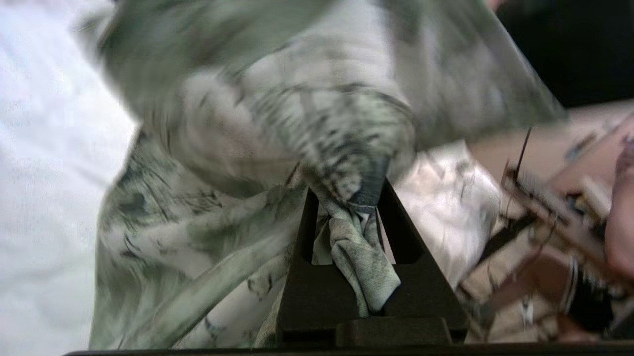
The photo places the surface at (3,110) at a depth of 0.464 m.
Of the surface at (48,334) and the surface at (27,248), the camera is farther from the surface at (27,248).
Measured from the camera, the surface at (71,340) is 0.313 m away.
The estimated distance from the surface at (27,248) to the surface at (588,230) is 1.544 m.
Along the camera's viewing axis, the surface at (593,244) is 1.067 m out.
